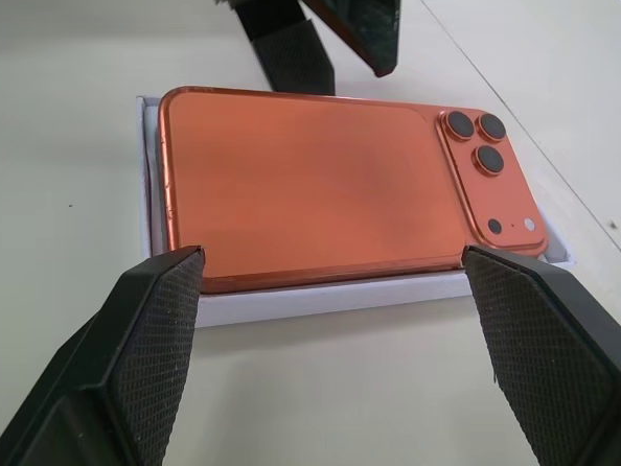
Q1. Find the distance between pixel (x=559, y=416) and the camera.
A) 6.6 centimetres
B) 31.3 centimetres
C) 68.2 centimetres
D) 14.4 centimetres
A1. A) 6.6 centimetres

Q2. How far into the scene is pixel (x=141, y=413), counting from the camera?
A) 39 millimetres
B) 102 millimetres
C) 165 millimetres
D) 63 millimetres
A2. D) 63 millimetres

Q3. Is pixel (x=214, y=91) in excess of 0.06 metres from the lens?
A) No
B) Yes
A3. B) Yes

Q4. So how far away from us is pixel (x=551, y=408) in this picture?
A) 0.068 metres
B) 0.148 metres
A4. A) 0.068 metres

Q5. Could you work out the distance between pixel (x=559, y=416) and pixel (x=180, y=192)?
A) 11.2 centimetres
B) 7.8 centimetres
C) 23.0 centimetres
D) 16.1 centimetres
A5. A) 11.2 centimetres

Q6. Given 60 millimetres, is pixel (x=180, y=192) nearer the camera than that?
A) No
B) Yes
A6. A) No

